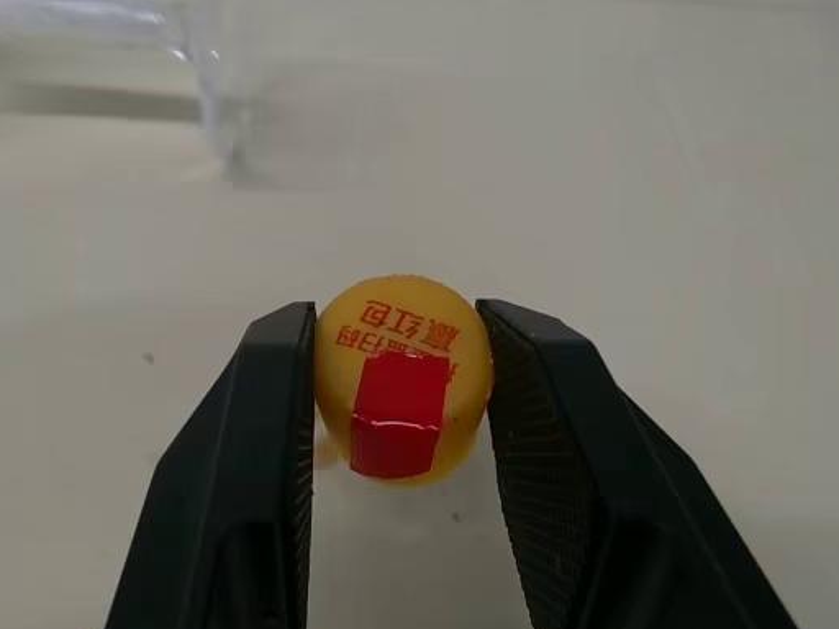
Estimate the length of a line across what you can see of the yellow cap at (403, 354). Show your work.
Actual size: about 3.0 cm
Opposite edges: (403, 276), (403, 480)
Apparent size = 480 - 276 = 204 px
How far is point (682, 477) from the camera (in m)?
0.064
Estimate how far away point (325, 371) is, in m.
0.086
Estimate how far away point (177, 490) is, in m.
0.064
